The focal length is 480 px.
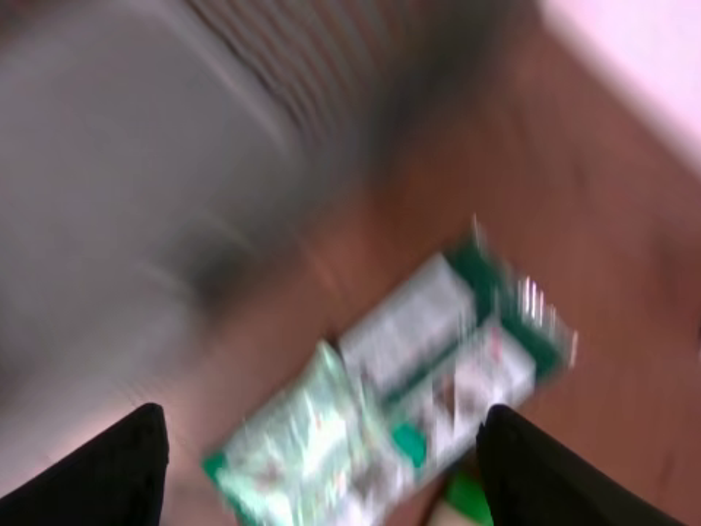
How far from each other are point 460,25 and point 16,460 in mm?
538

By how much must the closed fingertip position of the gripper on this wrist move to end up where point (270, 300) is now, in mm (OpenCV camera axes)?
(-61, -2, 305)

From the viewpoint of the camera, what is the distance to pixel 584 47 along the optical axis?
0.478 metres

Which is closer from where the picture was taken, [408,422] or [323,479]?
[323,479]

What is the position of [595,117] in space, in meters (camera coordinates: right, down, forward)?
(0.242, -0.144, 0.484)

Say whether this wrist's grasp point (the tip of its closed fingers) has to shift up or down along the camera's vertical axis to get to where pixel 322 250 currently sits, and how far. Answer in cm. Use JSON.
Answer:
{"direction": "up", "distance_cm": 4.5}

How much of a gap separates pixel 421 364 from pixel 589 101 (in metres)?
0.313

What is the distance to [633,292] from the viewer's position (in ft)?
1.543

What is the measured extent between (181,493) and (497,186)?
383mm

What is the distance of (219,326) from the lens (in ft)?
1.275

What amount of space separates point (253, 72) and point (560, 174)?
0.302 meters

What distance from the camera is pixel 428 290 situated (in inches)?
16.81

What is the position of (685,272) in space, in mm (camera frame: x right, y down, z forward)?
(329, 9, 485)

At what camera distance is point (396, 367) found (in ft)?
1.328

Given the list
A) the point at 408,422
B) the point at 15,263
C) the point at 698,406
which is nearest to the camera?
the point at 15,263

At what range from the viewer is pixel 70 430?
0.347 m

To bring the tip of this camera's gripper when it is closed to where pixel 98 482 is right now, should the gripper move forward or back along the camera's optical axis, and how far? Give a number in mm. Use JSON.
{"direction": "back", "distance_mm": 26}

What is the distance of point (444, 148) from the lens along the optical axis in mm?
448

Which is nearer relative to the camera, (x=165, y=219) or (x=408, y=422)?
(x=165, y=219)

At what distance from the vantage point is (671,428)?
46.3cm

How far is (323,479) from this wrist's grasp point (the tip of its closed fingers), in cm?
29.7

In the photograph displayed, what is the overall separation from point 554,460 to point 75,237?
0.360 meters

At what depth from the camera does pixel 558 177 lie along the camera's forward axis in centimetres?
46.9

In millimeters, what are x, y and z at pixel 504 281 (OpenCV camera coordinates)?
(140, 17, 444)

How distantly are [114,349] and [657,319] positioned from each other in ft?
1.606

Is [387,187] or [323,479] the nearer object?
[323,479]

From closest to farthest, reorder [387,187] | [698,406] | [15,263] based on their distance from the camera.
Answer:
[15,263] → [387,187] → [698,406]
